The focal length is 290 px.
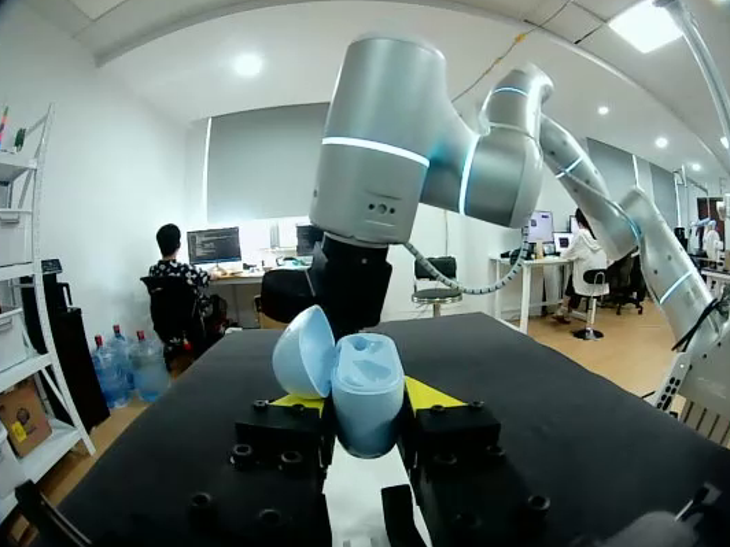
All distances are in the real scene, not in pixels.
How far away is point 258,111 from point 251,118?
109mm

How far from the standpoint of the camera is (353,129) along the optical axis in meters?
0.201

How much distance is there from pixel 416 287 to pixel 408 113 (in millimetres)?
2189

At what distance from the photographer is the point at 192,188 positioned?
106.52 inches

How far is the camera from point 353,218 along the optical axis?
21.9cm

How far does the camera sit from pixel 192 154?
2.668m

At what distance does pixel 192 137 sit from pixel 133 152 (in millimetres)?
1001

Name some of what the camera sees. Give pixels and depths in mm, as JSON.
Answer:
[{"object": "case", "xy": [368, 400], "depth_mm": 90}]

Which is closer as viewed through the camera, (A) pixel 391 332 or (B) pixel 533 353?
(B) pixel 533 353

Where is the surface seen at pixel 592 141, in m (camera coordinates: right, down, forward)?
(3.342, -1.930, 2.940)

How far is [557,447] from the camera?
0.682 ft

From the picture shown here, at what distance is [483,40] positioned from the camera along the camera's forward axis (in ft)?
5.130

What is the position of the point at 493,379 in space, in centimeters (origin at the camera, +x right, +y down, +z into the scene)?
(19.1, 15.8, 38.2)

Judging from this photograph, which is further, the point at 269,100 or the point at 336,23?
the point at 269,100

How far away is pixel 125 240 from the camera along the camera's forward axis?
1792 millimetres

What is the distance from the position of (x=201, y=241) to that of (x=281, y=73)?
5.827 ft

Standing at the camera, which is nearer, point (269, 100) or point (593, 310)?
point (593, 310)

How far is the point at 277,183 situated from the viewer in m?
2.774
